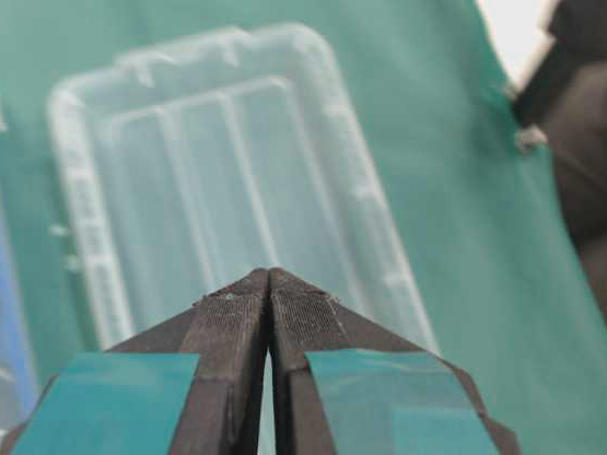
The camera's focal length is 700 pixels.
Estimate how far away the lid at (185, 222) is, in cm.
45.8
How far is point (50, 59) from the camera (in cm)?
49.3
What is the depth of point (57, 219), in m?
0.46
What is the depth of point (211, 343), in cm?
10.1
